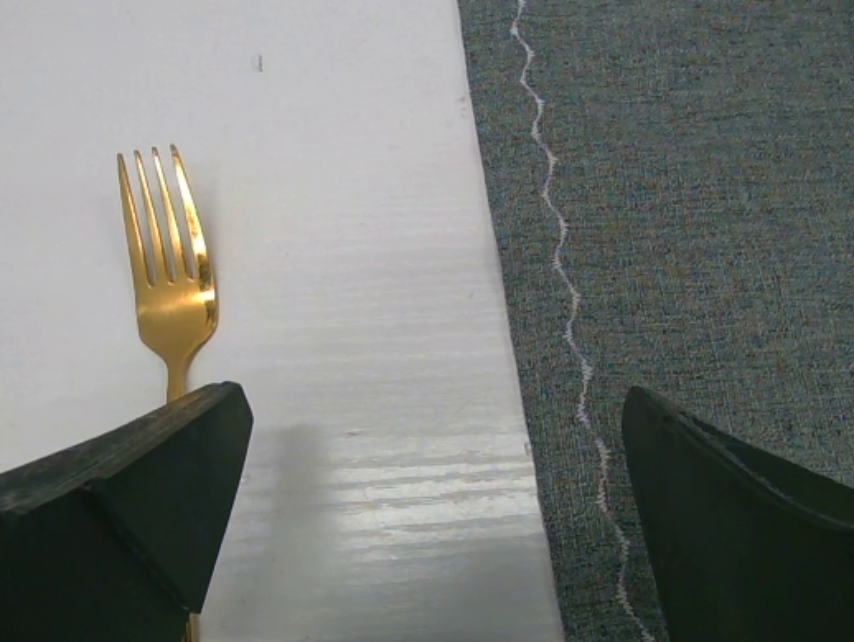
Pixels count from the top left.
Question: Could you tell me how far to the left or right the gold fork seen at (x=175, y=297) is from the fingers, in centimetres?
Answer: Close to 7.8 cm to the left.

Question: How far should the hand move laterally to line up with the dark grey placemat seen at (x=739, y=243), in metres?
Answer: Best guess: 0.091 m to the right.

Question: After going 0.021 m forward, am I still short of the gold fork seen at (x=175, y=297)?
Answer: Yes

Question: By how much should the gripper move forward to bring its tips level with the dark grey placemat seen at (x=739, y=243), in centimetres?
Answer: Roughly 6.1 cm.

